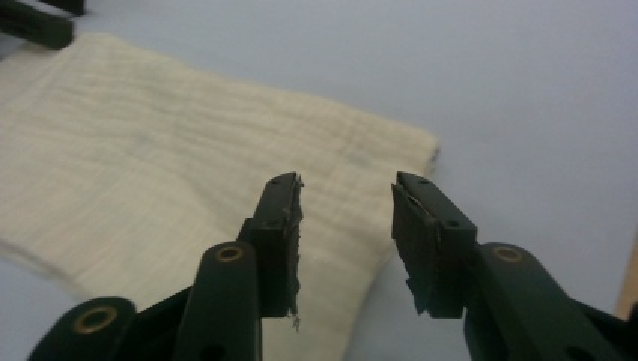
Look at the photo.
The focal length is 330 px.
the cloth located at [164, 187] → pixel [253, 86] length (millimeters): 77
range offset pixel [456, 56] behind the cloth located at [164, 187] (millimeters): 27
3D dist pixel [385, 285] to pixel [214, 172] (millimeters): 100
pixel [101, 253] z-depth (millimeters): 156
